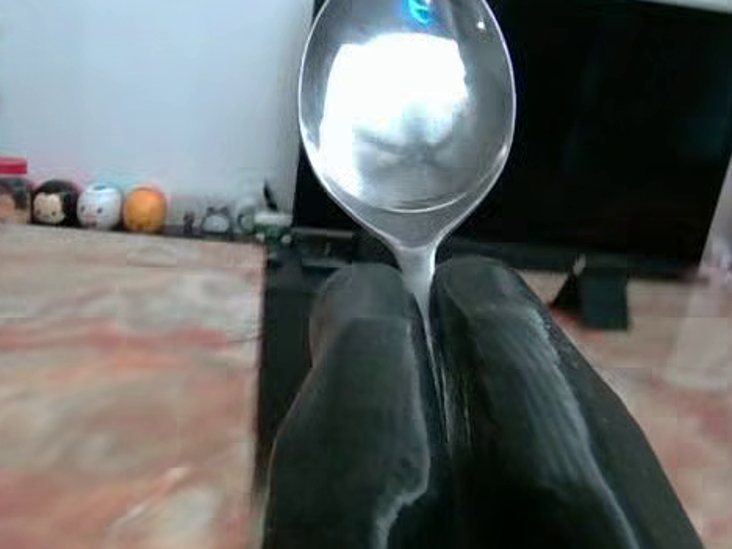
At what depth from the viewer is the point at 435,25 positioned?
0.117 meters

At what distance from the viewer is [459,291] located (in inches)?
3.33

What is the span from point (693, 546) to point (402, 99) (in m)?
0.083

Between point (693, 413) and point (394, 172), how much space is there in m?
0.546

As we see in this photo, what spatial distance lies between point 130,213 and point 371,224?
1.474 m

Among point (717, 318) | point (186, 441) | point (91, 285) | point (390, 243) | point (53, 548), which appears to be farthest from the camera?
point (717, 318)

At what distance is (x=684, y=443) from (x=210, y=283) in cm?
49.8

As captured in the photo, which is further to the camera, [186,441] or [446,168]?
[186,441]

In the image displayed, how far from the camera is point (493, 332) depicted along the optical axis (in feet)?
0.236

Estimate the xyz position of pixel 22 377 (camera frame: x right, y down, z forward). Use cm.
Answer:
(-25.9, 7.7, 45.5)

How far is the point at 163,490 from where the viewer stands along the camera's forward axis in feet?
1.177

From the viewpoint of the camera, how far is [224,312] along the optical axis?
64.0cm

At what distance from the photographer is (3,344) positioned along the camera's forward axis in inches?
19.77

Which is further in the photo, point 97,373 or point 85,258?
point 85,258

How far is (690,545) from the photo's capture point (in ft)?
0.212

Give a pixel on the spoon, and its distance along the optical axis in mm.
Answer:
(407,83), 116 mm

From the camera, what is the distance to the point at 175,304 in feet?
2.117

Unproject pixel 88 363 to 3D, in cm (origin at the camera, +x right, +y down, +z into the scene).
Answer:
(-22.4, 7.2, 49.2)
